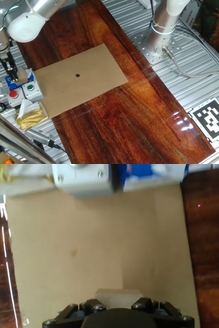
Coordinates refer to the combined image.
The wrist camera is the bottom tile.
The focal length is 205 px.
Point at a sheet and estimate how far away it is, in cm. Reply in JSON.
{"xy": [89, 241], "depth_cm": 34.1}
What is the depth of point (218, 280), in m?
0.330
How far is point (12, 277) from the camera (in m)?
0.352
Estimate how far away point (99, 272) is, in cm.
33.9
